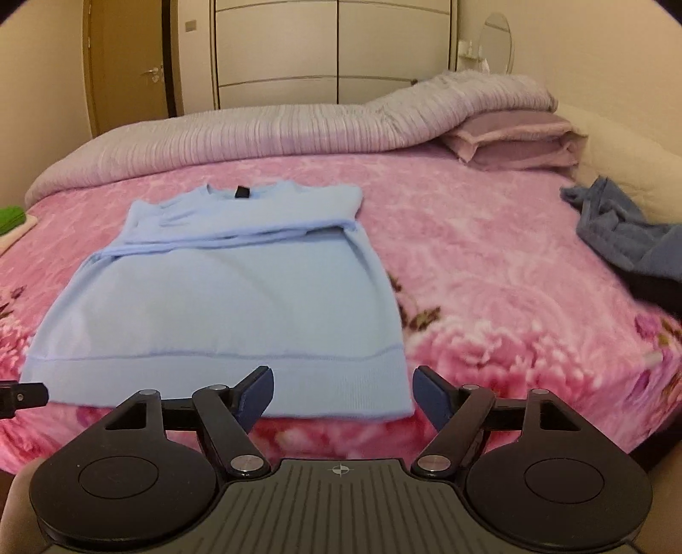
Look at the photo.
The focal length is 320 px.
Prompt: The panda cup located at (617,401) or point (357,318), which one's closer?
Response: I don't see any panda cup in this image.

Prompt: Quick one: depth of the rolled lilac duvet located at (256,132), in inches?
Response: The depth of the rolled lilac duvet located at (256,132) is 32.1 inches.

